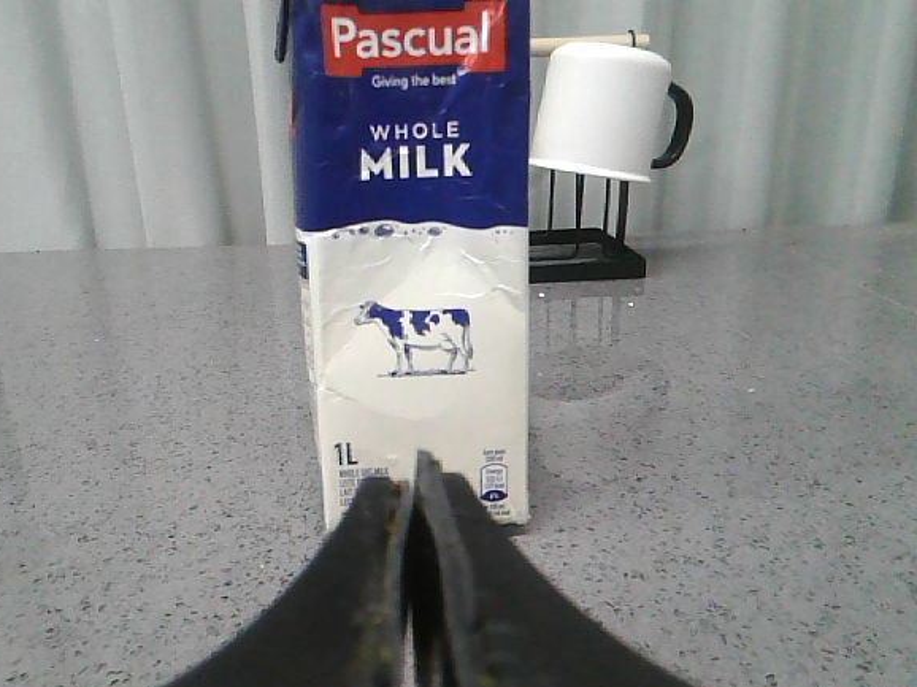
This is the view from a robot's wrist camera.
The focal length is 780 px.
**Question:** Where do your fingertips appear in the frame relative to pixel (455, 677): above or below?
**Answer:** Above

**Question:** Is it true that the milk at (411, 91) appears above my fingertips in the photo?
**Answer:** Yes

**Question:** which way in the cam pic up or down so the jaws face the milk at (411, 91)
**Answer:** Up

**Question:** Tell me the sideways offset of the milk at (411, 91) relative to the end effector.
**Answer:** Right 0.3 cm

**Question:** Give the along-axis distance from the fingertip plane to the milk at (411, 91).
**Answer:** 15.5 cm

